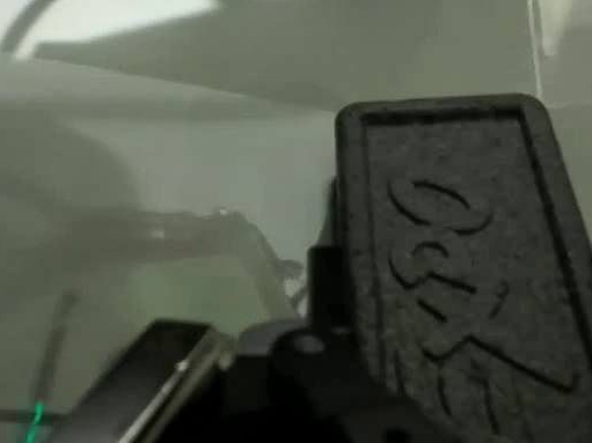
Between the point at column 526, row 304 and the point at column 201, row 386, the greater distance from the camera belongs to the point at column 526, row 304.
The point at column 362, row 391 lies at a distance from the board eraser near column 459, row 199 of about 75 millimeters.
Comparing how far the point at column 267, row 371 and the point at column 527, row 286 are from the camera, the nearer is the point at column 267, row 371.
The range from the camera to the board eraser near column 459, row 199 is 172 millimeters.
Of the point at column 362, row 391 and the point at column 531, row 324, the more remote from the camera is the point at column 531, row 324.
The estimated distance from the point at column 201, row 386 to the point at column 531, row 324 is 66 millimeters.
